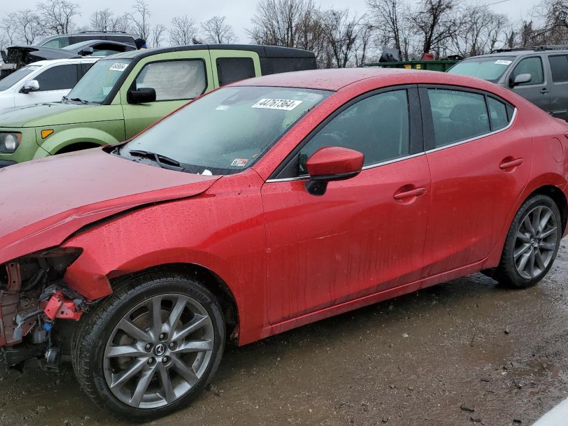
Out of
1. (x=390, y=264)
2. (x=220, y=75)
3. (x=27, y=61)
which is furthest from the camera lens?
(x=27, y=61)

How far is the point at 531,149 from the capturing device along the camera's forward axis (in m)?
4.34

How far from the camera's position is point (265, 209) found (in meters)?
3.07

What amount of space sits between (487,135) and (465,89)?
346mm

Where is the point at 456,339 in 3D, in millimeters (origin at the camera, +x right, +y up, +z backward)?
(1111, -817, -3883)

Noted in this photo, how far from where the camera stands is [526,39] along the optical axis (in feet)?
122

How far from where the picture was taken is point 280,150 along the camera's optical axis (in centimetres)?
322

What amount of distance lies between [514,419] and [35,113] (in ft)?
19.6

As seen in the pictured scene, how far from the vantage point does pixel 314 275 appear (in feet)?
10.8

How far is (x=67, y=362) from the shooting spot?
3.51 m

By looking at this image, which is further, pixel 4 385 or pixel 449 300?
pixel 449 300

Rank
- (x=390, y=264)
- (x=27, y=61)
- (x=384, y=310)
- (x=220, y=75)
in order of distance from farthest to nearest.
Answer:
(x=27, y=61) → (x=220, y=75) → (x=384, y=310) → (x=390, y=264)

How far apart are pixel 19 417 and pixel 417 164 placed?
263 cm

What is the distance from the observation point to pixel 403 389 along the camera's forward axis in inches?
129

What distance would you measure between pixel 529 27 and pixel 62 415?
41.1 metres

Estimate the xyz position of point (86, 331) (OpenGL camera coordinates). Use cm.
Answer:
(-90, -54, -268)

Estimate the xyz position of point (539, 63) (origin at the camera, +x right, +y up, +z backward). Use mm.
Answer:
(5006, 2940, -12108)

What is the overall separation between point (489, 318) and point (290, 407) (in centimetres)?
183

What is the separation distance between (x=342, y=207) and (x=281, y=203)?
0.38 metres

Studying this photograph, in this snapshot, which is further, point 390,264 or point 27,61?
point 27,61

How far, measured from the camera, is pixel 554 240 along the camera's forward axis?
185 inches

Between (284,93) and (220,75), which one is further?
(220,75)

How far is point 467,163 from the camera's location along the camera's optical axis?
392cm
